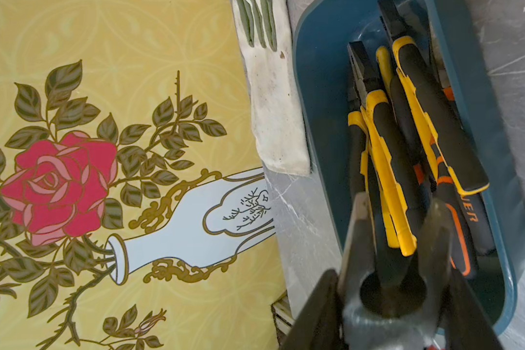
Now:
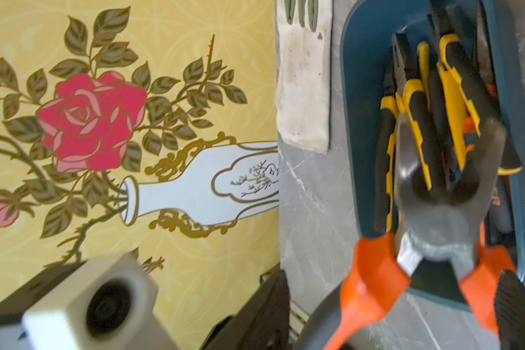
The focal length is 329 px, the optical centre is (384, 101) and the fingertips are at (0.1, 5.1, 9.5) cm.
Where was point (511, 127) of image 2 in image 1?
[476, 133]
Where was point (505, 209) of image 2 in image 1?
[485, 225]
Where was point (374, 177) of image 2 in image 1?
[350, 201]
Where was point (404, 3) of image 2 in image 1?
[355, 7]
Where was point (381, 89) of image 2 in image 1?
[346, 103]
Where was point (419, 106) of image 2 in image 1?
[384, 118]
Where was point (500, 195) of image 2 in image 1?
[477, 212]
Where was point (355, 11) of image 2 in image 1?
[301, 27]
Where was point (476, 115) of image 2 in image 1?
[434, 130]
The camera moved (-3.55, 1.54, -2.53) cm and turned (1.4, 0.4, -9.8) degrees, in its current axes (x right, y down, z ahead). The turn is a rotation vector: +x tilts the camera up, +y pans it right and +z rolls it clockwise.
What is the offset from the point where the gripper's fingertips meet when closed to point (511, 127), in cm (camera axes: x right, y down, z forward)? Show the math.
In image 1: (476, 133)
Lens distortion: small
Without the rotation = (476, 133) rotated by (-1.4, -0.4, 9.8) degrees = (466, 156)
Parallax in x = 466 - 511 = -45 px
Pixels from centre = 466 - 384 = 82 px
Depth = (focal length * move right - pixels from centre * move ahead) / parallax = (329 * (-3.55) - 82 * (-2.53)) / (-45) = (-1167.95 - (-207.46)) / (-45) = -960.49 / (-45) = 21.3 cm
Right of the camera ~ 8.3 cm
Down from the camera ~ 1.5 cm
Offset = (right, down, depth) - fingertips = (8.3, 1.5, 21.3) - (0.1, 5.1, 9.5) = (8.2, -3.6, 11.8) cm
Would the fingertips close on that exact spot? no
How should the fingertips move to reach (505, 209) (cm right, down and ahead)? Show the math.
In image 1: (485, 225)
Lens distortion: small
Without the rotation = (485, 225) rotated by (-1.4, -0.4, 9.8) degrees = (460, 249)
Parallax in x = 460 - 505 = -45 px
Pixels from centre = 460 - 384 = 76 px
Depth = (focal length * move right - pixels from centre * move ahead) / parallax = (329 * (-3.55) - 76 * (-2.53)) / (-45) = (-1167.95 - (-192.28)) / (-45) = -975.67 / (-45) = 21.7 cm
Right of the camera ~ 8.0 cm
Down from the camera ~ 6.7 cm
Offset = (right, down, depth) - fingertips = (8.0, 6.7, 21.7) - (0.1, 5.1, 9.5) = (7.9, 1.6, 12.2) cm
Would the fingertips close on that exact spot? no
